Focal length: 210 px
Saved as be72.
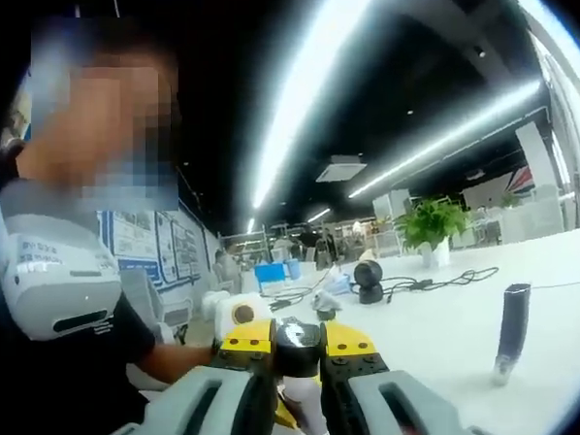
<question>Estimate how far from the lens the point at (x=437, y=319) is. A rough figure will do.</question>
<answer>Measured from the camera, the point at (x=437, y=319) is 1 foot away.</answer>
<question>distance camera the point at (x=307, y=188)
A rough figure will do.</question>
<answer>In camera coordinates, the point at (x=307, y=188) has a depth of 16 feet.</answer>
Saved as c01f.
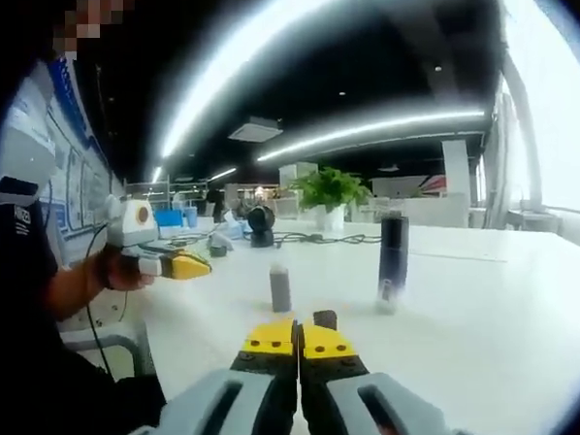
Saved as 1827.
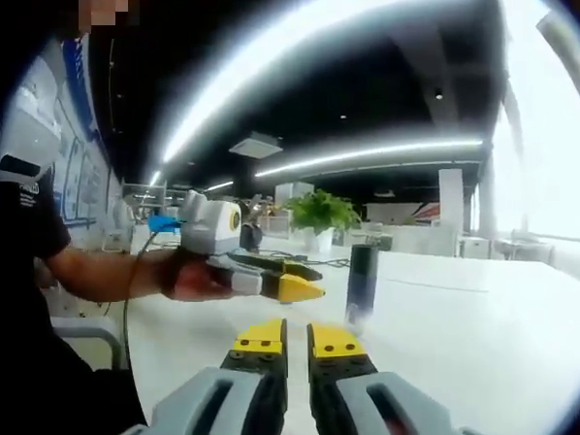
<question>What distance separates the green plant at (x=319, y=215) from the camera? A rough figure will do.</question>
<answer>The camera is separated from the green plant at (x=319, y=215) by 3 feet.</answer>
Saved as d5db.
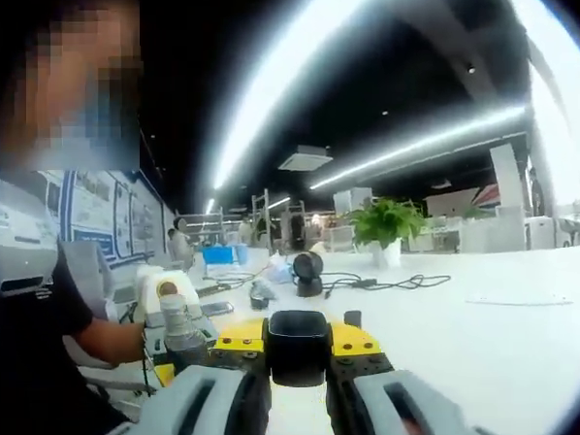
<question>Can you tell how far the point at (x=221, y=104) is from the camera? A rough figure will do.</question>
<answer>The range from the camera to the point at (x=221, y=104) is 8 feet.</answer>
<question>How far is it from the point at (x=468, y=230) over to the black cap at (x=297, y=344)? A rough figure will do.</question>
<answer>The vector from the point at (x=468, y=230) to the black cap at (x=297, y=344) has a length of 5 feet.</answer>
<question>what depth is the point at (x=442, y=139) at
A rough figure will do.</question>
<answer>The image puts the point at (x=442, y=139) at a depth of 10 feet.</answer>
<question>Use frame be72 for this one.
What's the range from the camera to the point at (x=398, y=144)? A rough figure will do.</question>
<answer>The range from the camera to the point at (x=398, y=144) is 11 feet.</answer>
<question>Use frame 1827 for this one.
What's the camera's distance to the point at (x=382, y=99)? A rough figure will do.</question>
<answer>The depth of the point at (x=382, y=99) is 8 feet.</answer>
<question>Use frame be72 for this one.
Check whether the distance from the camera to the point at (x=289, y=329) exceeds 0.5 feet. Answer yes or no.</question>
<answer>no</answer>
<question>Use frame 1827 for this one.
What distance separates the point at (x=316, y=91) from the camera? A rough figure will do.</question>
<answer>The distance from the camera to the point at (x=316, y=91) comes out to 8 feet.</answer>
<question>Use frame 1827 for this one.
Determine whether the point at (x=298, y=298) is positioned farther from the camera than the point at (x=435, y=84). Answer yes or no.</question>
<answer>no</answer>
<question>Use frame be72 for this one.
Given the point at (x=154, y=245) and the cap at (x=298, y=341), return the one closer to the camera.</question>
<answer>Of the two, the point at (x=154, y=245) and the cap at (x=298, y=341), the one nearest the camera is the cap at (x=298, y=341).</answer>
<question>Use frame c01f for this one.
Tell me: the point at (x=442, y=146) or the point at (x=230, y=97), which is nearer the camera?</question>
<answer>Of the point at (x=442, y=146) and the point at (x=230, y=97), the shallower in depth is the point at (x=230, y=97).</answer>
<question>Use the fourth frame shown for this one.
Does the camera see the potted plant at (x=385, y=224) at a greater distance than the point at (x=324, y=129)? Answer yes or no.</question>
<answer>no</answer>
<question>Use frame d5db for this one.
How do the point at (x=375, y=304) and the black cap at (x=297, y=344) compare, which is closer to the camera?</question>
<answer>Of the point at (x=375, y=304) and the black cap at (x=297, y=344), the lower depth value goes to the black cap at (x=297, y=344).</answer>
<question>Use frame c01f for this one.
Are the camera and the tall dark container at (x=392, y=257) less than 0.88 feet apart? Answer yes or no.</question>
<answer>yes</answer>
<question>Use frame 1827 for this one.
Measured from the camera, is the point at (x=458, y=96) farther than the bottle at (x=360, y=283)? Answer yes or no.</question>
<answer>yes</answer>
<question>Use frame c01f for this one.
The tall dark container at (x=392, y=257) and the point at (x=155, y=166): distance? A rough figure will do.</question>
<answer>The segment joining the tall dark container at (x=392, y=257) and the point at (x=155, y=166) has a length of 20 feet.</answer>
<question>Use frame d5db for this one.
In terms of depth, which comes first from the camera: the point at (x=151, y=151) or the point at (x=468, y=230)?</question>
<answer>Of the point at (x=151, y=151) and the point at (x=468, y=230), the one in front from the camera's view is the point at (x=468, y=230).</answer>
